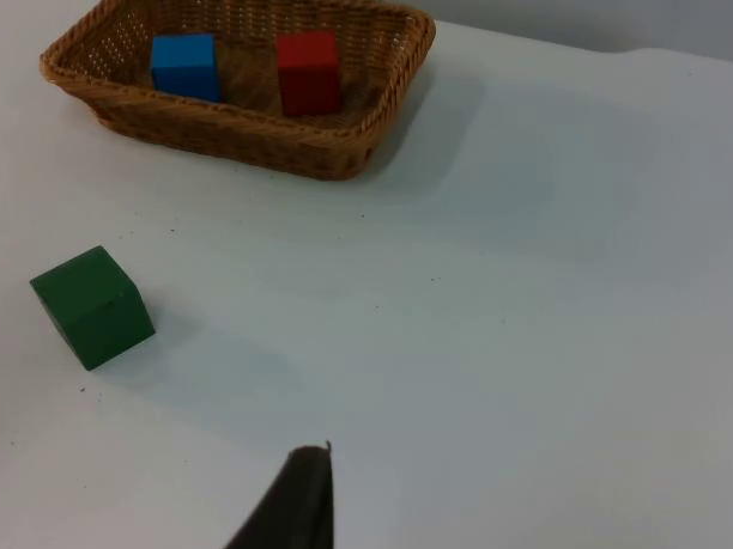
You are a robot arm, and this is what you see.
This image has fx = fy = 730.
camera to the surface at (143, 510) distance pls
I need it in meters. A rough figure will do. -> approx. 0.40 m
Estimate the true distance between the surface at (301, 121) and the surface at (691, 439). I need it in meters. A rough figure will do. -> approx. 0.39 m
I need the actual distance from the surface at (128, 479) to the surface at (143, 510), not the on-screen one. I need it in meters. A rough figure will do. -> approx. 0.02 m
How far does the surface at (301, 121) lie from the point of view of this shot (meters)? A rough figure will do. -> approx. 0.63 m
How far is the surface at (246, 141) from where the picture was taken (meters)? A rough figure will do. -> approx. 0.58 m
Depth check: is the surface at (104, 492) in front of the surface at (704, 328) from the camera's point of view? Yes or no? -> yes
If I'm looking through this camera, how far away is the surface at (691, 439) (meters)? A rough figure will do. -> approx. 0.43 m
